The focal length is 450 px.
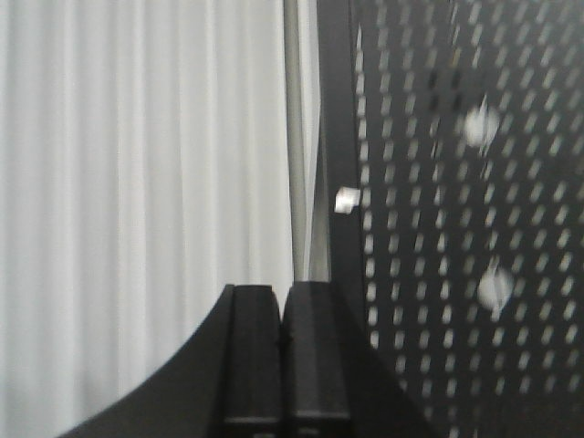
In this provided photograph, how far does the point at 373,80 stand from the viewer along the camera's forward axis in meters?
0.307

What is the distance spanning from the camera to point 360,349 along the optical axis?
86 mm

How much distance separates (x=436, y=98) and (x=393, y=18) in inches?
2.44

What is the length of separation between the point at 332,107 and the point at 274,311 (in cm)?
22.8

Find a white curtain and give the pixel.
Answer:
[138, 182]

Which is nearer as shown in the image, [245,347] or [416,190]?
[245,347]

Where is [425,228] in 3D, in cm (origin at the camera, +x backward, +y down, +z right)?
(-30.0, 1.9, 9.5)

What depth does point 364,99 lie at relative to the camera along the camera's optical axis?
30.6 cm

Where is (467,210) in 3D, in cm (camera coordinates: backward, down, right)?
(-30.0, 0.7, 12.3)

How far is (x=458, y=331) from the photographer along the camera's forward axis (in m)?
0.296

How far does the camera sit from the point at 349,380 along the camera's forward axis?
76 millimetres

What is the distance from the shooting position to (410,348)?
0.968 feet

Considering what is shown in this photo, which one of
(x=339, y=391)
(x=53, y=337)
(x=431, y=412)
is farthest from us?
(x=53, y=337)

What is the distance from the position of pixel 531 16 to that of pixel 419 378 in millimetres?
255

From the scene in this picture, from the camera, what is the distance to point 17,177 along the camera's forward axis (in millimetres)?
1038

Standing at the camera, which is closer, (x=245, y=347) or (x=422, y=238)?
(x=245, y=347)

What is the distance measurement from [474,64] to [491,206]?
0.097 meters

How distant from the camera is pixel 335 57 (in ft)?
1.013
